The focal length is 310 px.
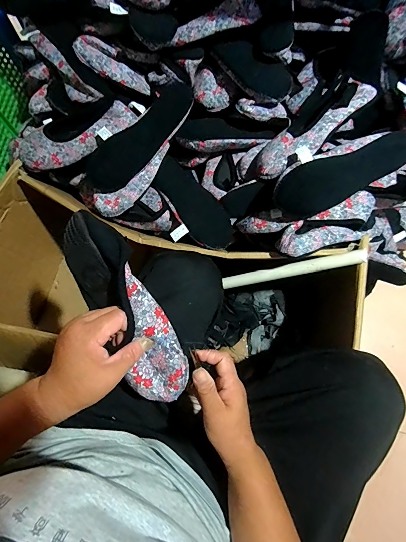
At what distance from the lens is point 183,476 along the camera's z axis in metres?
0.369

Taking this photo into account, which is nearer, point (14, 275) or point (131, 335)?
point (131, 335)

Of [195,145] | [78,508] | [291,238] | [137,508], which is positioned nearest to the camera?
[78,508]

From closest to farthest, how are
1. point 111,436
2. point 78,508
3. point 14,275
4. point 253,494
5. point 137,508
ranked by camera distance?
point 78,508 < point 137,508 < point 253,494 < point 111,436 < point 14,275

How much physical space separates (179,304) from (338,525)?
347 millimetres

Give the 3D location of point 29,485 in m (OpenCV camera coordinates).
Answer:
(-0.147, 0.181, 0.262)

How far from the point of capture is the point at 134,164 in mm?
614

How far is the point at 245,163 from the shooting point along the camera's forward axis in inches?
25.57

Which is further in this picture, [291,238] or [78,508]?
[291,238]

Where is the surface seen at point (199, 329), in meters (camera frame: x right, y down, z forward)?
(-0.006, 0.094, 0.497)

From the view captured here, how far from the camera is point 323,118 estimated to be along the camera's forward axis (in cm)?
58.1

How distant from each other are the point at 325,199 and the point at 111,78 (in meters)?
0.501

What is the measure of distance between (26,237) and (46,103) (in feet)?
0.967

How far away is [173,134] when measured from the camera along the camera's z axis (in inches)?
24.64

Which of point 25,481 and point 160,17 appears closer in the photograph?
point 25,481

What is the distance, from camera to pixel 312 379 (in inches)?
16.97

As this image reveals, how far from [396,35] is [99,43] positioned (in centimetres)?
61.1

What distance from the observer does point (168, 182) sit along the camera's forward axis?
0.659 m

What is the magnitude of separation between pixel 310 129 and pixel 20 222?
24.99 inches

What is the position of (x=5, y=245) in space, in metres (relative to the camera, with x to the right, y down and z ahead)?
(-0.427, -0.056, 0.668)

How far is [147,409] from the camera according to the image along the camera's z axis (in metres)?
0.419

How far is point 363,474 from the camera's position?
0.392 meters

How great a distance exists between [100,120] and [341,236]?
0.532m
